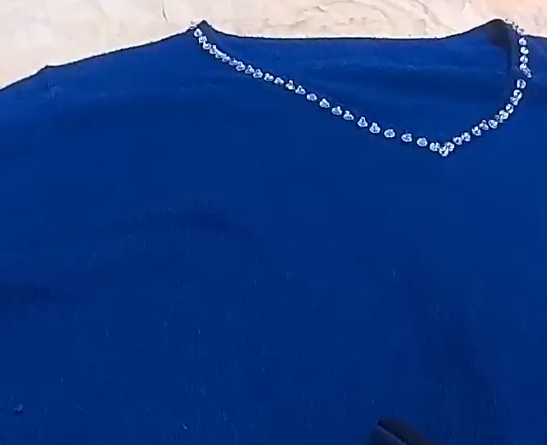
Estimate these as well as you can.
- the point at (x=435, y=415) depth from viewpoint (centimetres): 17.7
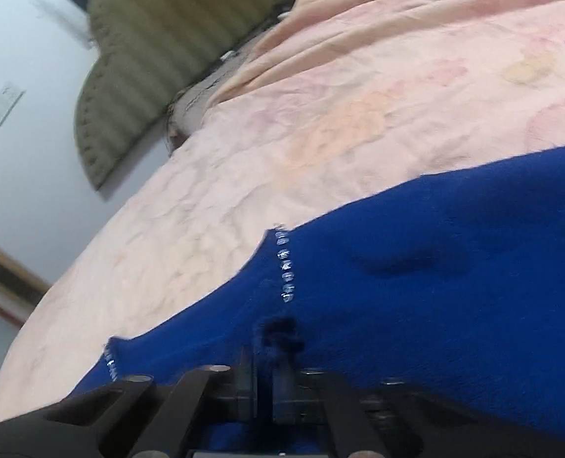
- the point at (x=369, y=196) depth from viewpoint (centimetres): 19.0
